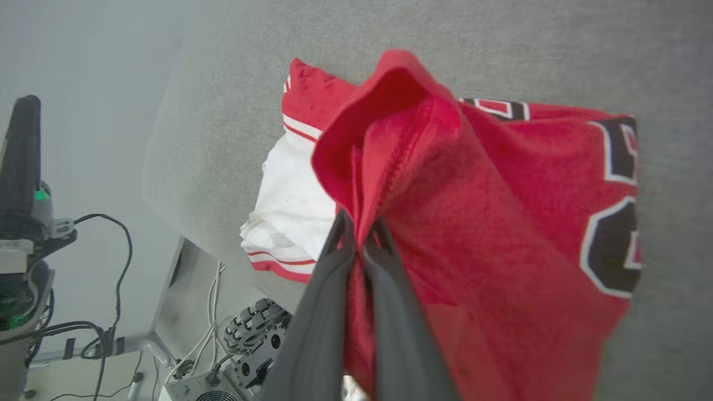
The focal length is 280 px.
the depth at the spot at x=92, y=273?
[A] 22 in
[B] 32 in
B

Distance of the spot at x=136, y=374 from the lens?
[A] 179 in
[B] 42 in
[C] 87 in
B

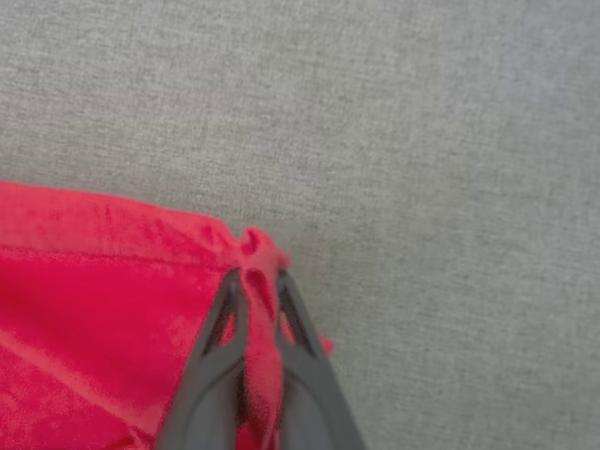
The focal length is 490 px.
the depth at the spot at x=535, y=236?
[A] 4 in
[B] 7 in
B

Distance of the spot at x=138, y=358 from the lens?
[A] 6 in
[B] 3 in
A

